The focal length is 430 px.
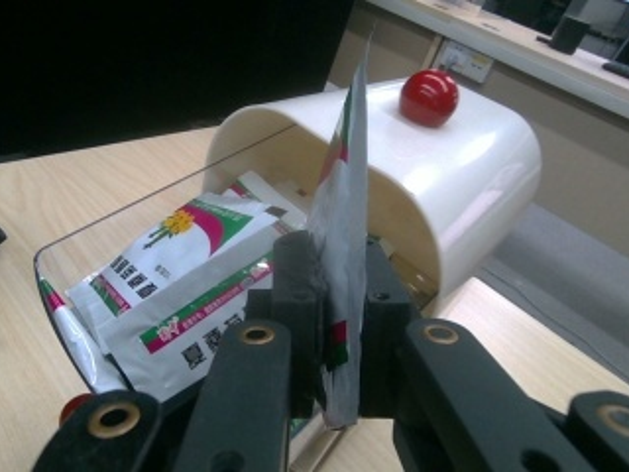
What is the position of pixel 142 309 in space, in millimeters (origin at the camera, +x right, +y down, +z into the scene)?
(-56, 24, 136)

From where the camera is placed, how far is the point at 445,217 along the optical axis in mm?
158

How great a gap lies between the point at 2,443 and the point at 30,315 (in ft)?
0.301

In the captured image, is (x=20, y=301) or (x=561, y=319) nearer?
(x=20, y=301)

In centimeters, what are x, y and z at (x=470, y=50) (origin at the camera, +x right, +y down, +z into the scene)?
(50.8, -60.9, 143.4)

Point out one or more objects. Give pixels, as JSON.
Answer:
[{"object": "sachet", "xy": [343, 227]}]

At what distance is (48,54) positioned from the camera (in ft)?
2.339

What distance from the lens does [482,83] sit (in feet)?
4.780

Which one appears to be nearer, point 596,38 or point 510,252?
point 510,252

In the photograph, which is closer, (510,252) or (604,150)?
(604,150)

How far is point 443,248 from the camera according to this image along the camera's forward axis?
15.1cm

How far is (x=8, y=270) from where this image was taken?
1.029ft

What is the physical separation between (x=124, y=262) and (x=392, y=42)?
1.658m

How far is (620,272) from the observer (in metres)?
1.988

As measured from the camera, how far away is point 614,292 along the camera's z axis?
1.842m

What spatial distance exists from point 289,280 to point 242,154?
0.495 ft

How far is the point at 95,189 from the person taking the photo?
0.411 metres
